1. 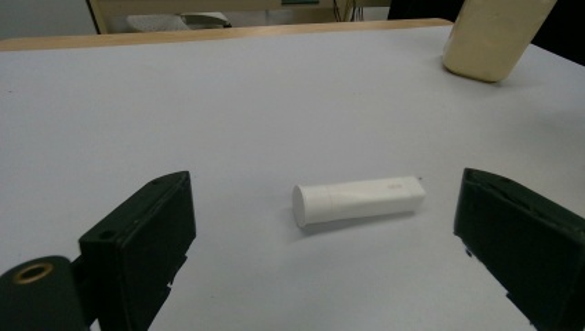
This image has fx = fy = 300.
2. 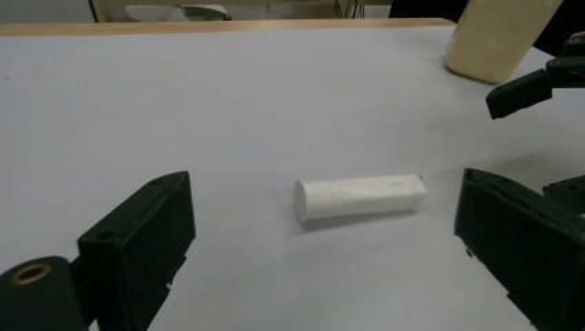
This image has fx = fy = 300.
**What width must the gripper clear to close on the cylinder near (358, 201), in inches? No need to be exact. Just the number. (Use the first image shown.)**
1

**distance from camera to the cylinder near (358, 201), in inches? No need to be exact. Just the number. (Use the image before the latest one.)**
8

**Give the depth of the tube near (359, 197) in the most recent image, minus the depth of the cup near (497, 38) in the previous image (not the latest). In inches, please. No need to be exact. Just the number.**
-6

